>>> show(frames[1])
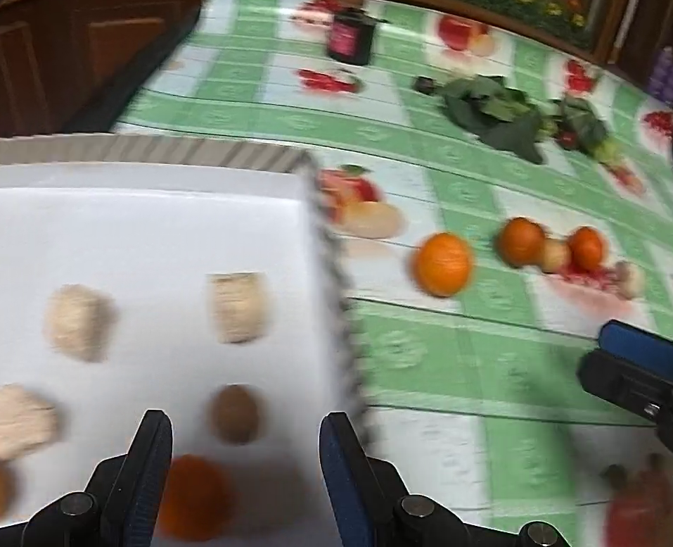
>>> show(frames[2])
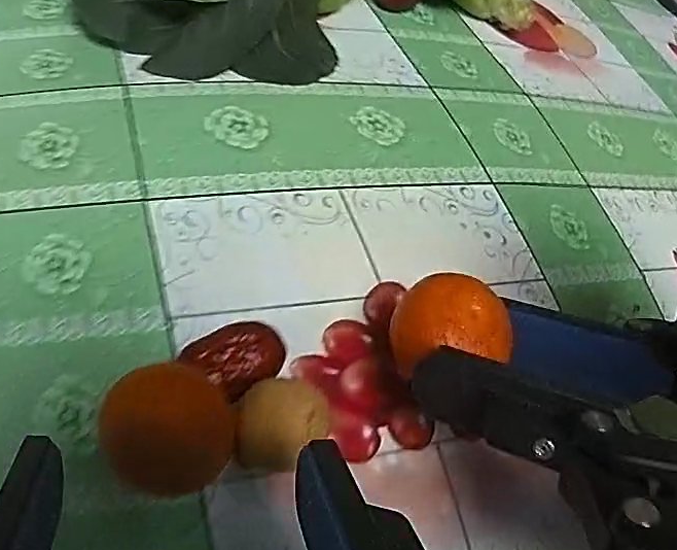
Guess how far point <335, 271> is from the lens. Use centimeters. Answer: 20.1 cm
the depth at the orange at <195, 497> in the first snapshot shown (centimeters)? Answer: 11.9 cm
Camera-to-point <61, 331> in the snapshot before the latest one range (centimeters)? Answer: 14.2 cm
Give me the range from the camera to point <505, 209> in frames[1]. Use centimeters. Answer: 31.8 cm
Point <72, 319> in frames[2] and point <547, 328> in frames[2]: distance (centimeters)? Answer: 13.2 cm
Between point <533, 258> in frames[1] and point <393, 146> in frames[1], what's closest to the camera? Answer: Point <533, 258> in frames[1]
